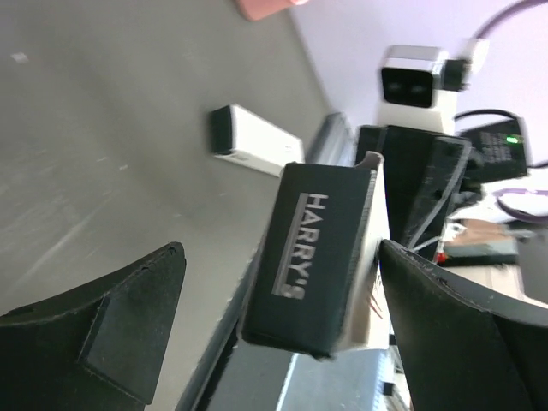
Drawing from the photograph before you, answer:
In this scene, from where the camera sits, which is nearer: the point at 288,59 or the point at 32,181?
the point at 32,181

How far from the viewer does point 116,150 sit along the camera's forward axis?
0.297 metres

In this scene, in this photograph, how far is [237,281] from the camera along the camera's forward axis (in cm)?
41.3

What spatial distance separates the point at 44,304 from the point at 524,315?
0.354 ft

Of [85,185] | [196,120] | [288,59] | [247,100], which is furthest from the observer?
[288,59]

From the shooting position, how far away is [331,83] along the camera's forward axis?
73.8 cm

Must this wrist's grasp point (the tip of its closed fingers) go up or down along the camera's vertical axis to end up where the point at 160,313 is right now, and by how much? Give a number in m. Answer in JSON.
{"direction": "down", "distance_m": 0.020}

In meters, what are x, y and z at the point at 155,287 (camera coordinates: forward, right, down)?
(0.116, -0.043, 0.028)

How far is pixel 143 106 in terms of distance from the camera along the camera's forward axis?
12.89 inches

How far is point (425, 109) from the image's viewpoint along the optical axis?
26.0 centimetres

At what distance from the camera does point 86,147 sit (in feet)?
0.902

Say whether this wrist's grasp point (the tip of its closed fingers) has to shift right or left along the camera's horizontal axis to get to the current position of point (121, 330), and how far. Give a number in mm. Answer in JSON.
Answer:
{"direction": "left", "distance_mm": 45}

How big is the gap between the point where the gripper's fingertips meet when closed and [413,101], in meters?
0.184

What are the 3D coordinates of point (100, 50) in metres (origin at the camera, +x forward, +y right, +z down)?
(0.296, -0.159, -0.139)

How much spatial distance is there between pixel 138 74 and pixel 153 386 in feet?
0.988

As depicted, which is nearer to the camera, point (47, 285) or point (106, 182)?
point (47, 285)

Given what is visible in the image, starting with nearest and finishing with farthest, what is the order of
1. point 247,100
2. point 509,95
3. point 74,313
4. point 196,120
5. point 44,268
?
point 74,313 < point 44,268 < point 196,120 < point 247,100 < point 509,95

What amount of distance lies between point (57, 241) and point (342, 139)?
0.641m

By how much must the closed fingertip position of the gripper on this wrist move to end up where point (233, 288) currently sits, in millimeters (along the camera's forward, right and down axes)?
(256, -56, 80)

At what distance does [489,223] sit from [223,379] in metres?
0.477

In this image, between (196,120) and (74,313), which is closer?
(74,313)

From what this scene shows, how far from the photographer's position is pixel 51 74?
0.258 m

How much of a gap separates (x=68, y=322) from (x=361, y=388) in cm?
72.6

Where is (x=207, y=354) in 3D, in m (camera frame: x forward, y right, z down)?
(0.362, -0.077, 0.161)

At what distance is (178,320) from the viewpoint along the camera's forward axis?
0.331m

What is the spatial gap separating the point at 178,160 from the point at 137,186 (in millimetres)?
60

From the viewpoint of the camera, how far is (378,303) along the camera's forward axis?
0.144m
